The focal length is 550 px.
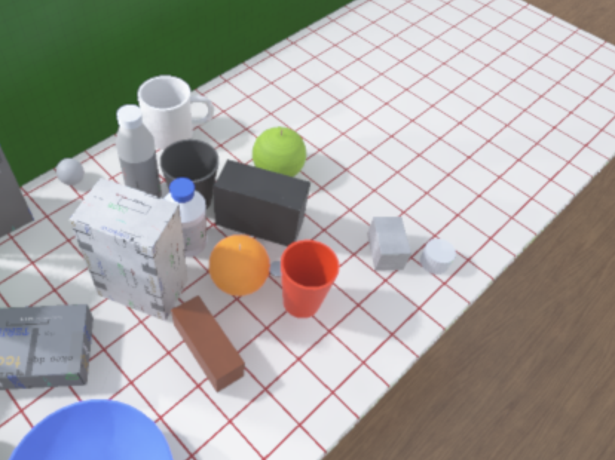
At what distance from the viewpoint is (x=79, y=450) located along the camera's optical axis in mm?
574

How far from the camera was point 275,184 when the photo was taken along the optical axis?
0.72m

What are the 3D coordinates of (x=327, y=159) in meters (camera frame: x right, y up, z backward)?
(0.029, 0.112, -0.884)

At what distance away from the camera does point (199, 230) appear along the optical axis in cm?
71.0

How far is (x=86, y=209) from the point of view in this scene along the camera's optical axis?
570 millimetres

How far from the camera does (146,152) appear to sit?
0.70 meters

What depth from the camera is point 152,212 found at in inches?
22.77

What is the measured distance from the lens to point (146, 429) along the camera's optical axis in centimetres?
57.9

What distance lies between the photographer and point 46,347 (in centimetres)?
60.1

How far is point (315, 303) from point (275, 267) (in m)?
0.10

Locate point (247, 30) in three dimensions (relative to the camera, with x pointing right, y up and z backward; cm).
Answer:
(-13.3, 43.5, -119.8)

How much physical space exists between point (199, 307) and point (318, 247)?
16.2 centimetres
